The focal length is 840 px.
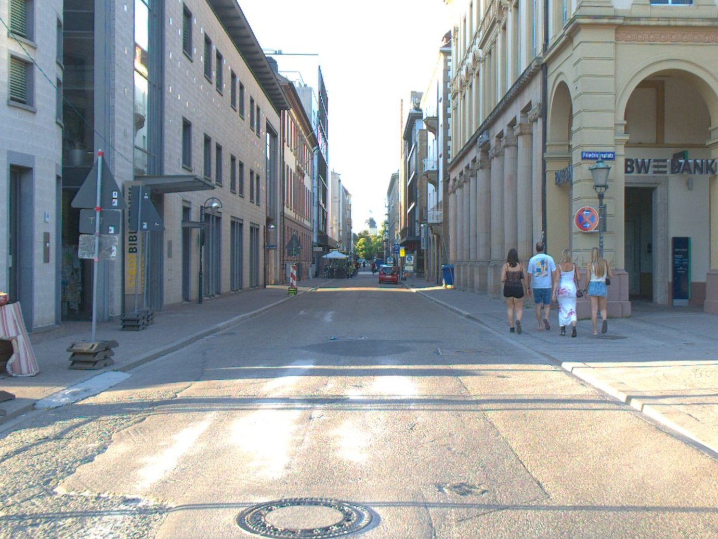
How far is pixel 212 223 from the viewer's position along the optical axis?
3312 centimetres

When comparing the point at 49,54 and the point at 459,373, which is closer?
the point at 459,373

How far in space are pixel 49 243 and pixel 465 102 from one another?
105ft

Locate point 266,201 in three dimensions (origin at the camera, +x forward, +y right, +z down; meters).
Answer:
(52.26, -5.68, -4.01)

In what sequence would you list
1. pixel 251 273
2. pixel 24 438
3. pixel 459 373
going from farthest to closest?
1. pixel 251 273
2. pixel 459 373
3. pixel 24 438

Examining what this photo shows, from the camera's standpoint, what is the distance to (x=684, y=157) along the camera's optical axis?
23774 millimetres

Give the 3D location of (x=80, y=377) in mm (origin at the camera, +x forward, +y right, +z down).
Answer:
(11196, -3626, 1343)

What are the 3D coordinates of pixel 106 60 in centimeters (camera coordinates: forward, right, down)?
(2061, -610, -483)

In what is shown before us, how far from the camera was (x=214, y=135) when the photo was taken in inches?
1317

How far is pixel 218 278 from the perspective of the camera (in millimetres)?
35323

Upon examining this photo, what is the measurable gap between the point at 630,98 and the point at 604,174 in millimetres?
6008

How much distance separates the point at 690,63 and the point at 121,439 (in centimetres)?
1801

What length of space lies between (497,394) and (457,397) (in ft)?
1.65

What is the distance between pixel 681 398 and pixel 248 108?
121 feet

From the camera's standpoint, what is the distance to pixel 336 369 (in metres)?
11.6

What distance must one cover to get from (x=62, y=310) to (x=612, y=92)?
1386 centimetres

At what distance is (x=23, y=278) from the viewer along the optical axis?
55.0 ft

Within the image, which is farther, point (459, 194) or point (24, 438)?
point (459, 194)

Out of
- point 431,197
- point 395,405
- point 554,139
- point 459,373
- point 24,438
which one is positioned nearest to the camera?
point 24,438

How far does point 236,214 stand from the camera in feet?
128

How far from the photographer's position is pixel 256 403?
875 cm

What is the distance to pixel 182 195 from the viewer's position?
2782 centimetres
